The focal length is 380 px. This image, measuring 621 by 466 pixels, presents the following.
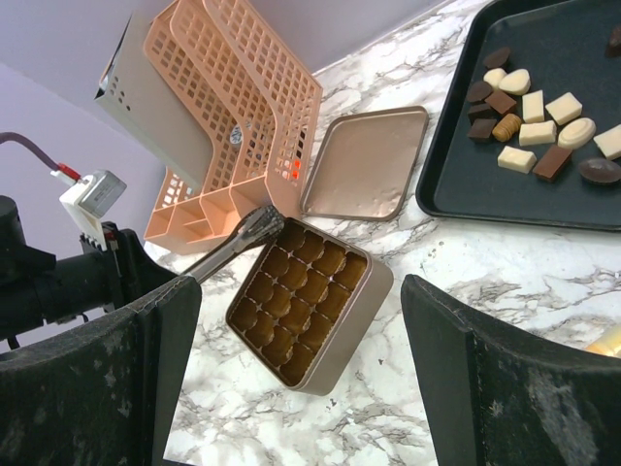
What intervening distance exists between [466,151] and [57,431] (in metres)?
0.503

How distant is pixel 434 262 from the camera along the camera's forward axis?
0.452 m

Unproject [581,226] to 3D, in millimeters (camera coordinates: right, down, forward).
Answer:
(252, -9, 354)

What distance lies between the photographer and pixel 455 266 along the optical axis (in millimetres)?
434

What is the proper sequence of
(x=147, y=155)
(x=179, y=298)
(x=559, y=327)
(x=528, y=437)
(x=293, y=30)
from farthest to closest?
1. (x=147, y=155)
2. (x=293, y=30)
3. (x=559, y=327)
4. (x=179, y=298)
5. (x=528, y=437)

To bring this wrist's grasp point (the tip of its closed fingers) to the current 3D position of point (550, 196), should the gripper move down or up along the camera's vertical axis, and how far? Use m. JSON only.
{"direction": "up", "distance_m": 0.061}

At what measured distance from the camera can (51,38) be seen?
75.9 cm

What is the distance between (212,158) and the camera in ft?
2.350

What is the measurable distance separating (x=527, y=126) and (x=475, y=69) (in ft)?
0.482

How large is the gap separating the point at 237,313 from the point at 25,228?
1.802ft

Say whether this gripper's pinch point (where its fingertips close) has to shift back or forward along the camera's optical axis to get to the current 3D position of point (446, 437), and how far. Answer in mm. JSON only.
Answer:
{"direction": "back", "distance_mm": 50}

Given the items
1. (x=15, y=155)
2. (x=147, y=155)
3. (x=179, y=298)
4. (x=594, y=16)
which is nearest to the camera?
(x=179, y=298)

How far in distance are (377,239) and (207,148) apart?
38.5cm

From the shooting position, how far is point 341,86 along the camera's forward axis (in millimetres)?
712

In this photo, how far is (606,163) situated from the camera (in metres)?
0.365

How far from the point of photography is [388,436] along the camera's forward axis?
402 millimetres

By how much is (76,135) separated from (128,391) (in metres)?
1.014

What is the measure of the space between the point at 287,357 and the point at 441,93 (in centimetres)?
43.0

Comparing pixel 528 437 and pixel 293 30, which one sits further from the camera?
pixel 293 30

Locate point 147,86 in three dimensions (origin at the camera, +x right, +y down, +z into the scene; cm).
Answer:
(-26.6, -23.9, 60.6)

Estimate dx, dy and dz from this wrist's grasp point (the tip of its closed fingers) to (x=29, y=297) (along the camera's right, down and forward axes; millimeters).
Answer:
(-243, 34, 180)

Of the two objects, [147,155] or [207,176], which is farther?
[147,155]

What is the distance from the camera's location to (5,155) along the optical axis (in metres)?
0.781

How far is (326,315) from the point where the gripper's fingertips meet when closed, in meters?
0.328

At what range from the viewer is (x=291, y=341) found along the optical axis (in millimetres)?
479

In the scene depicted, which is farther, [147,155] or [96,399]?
[147,155]

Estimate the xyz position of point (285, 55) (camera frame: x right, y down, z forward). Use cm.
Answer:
(-4.9, -31.6, 66.5)
